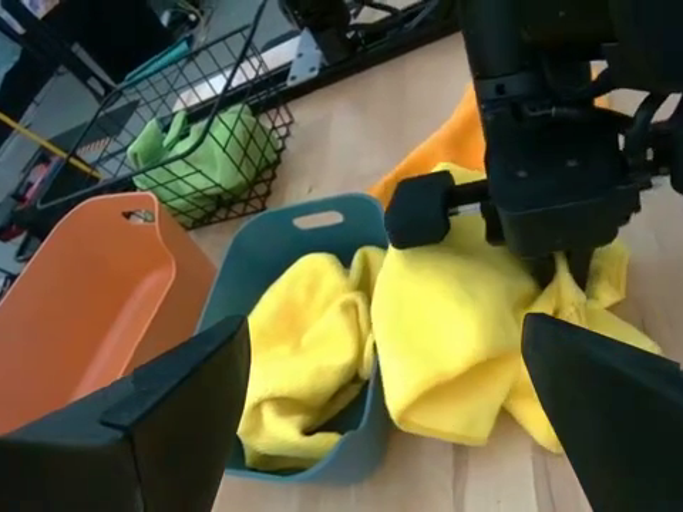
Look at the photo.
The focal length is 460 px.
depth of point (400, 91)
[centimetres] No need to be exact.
56 cm
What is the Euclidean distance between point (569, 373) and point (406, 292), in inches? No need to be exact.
7 in
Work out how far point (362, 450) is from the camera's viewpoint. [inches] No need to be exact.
11 in
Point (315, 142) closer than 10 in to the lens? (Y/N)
N
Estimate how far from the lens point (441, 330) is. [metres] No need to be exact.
0.24 m
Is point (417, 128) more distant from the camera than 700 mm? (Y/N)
N
